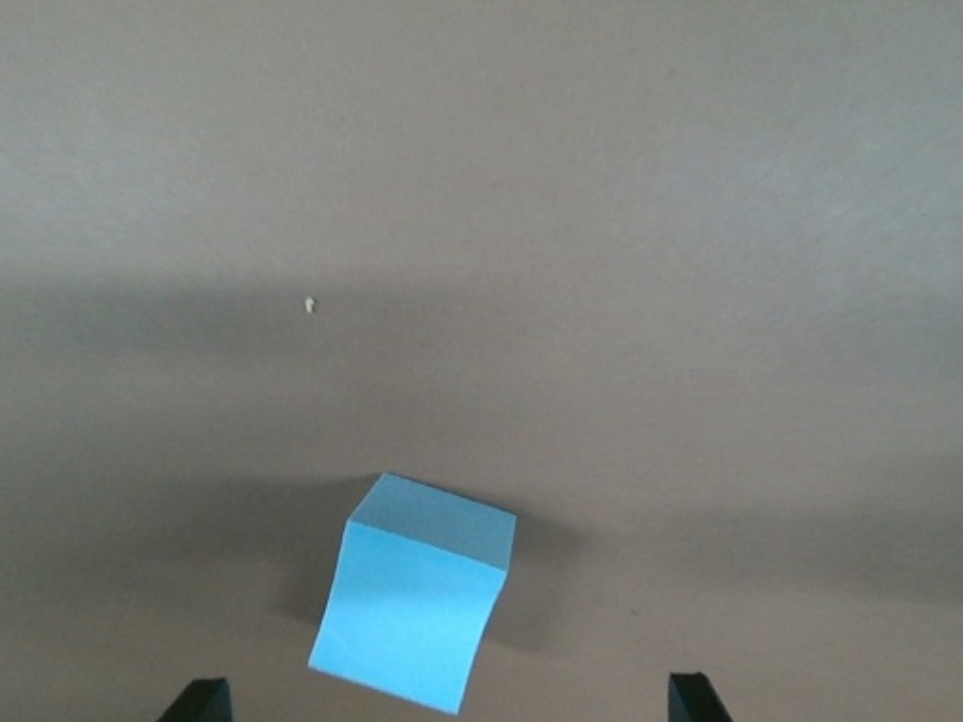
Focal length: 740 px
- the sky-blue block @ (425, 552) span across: 5.5cm
